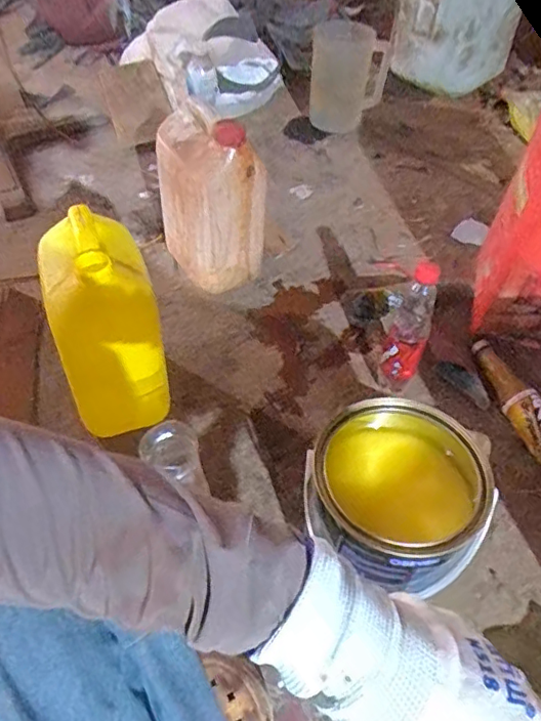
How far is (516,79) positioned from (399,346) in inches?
44.56

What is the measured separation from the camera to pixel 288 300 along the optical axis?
3.329 feet

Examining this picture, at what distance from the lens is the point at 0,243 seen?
1.074 m

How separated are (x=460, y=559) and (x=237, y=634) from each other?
416 millimetres

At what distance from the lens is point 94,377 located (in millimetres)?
703

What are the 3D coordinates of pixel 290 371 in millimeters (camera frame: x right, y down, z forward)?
(31, 17, 901)

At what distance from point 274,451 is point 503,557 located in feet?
1.079

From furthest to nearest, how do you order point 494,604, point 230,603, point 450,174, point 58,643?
point 450,174
point 494,604
point 58,643
point 230,603

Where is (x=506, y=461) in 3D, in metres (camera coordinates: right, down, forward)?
(0.339, 0.145, 0.823)

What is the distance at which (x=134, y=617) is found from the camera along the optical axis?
0.222m

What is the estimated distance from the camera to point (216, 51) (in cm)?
140.8

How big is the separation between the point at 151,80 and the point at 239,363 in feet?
3.480

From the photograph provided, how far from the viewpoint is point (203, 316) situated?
3.215 feet

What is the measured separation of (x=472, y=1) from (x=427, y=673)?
152.7 centimetres

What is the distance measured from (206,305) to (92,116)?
655mm

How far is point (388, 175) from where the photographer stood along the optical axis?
127.5 centimetres

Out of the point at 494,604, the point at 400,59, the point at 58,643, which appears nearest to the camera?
the point at 58,643

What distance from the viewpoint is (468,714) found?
0.734 feet

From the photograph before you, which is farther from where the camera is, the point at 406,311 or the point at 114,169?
the point at 114,169

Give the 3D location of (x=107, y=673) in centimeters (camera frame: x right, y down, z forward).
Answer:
(-7.3, 14.0, 25.7)

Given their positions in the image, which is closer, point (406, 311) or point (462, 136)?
point (406, 311)

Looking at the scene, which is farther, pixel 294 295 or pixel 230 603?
pixel 294 295

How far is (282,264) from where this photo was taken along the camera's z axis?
3.490 feet
